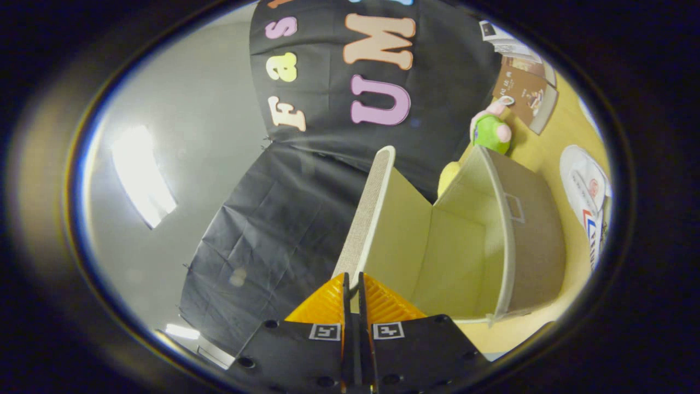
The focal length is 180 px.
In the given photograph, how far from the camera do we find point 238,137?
108.6 centimetres

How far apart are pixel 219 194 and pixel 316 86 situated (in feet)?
3.763

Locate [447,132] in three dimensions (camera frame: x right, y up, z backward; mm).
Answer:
(466, 407, -748)

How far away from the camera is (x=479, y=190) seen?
0.924 ft

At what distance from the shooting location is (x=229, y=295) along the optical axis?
63.4cm

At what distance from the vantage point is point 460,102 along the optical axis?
1.909ft

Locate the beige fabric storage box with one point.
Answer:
(533, 235)

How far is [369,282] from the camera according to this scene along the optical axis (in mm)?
121

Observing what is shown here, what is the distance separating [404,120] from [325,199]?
2.142ft

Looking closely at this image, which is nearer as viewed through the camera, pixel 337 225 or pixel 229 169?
pixel 337 225

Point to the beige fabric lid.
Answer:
(369, 208)

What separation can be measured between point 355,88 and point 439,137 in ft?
1.691

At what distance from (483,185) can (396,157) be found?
78.5 centimetres

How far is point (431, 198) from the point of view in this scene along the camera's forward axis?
41.68 inches

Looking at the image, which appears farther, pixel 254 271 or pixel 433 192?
pixel 433 192

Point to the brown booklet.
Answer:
[522, 90]

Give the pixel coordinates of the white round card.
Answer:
(585,191)

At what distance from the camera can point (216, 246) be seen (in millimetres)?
764

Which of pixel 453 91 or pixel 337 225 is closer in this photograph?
pixel 453 91

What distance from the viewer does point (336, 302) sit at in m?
0.095

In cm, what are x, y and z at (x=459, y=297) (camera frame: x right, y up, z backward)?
(18.9, -19.3, -23.7)
